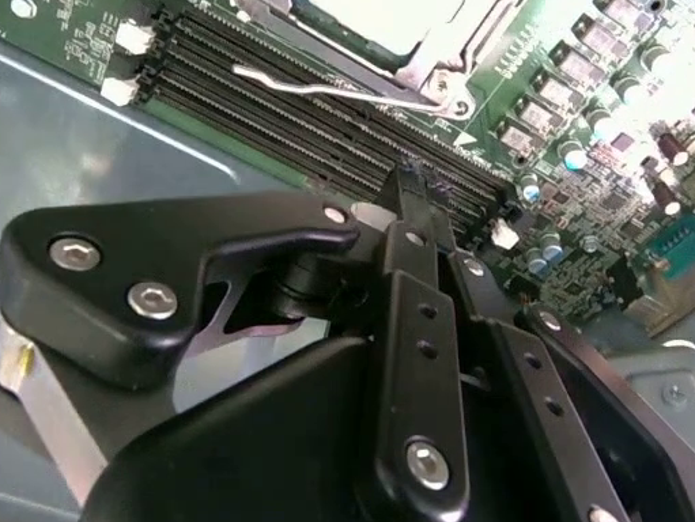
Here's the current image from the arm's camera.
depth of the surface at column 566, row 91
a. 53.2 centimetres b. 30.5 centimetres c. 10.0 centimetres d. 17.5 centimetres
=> d. 17.5 centimetres
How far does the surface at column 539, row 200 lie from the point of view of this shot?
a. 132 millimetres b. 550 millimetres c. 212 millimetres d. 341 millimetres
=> c. 212 millimetres
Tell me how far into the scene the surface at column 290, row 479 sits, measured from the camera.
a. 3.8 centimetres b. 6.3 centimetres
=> b. 6.3 centimetres
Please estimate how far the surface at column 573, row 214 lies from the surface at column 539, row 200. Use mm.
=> 16 millimetres.
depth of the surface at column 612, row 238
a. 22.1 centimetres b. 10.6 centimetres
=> a. 22.1 centimetres
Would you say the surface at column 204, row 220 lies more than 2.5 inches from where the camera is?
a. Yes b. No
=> a. Yes
